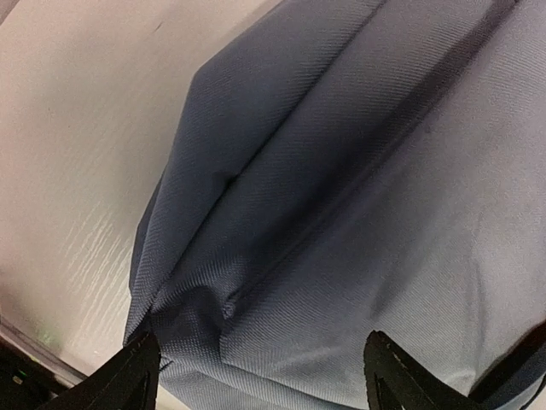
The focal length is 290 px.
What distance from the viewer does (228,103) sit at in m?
0.111

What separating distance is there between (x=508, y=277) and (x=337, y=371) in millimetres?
139

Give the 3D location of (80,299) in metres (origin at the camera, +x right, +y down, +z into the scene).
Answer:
(-0.126, 0.068, 0.162)

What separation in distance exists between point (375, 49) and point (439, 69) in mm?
42

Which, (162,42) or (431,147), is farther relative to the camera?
(162,42)

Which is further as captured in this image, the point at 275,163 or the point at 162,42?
the point at 162,42

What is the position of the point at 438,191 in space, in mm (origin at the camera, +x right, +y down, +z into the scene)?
(93, -4, 139)

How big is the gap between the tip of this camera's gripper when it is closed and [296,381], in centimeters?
5.4

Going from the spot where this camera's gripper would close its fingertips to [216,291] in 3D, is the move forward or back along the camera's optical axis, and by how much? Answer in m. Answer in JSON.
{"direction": "forward", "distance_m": 0.028}

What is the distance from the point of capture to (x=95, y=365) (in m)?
0.168

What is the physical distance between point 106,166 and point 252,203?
0.099 m

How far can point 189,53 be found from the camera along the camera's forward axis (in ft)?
0.523

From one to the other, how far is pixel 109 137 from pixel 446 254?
0.696 feet

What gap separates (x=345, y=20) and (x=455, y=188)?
0.352ft

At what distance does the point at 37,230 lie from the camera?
150 mm

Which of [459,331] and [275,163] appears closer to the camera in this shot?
[275,163]

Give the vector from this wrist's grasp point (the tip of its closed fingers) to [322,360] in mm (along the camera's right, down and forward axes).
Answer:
(29, 31, 39)

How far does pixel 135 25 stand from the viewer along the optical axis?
148 mm

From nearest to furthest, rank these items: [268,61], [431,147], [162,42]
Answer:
[268,61], [431,147], [162,42]

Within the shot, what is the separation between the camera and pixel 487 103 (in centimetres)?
12.9

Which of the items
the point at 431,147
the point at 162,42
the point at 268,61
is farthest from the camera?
the point at 162,42

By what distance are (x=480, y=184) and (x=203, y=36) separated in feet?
0.632

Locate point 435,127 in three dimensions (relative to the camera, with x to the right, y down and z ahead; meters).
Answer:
(0.089, -0.038, 0.132)

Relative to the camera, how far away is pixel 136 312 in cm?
10.5

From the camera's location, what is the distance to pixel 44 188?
0.149m

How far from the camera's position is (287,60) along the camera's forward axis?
4.51 inches

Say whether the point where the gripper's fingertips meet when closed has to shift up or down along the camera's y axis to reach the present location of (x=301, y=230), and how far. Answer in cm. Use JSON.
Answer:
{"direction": "up", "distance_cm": 3.8}
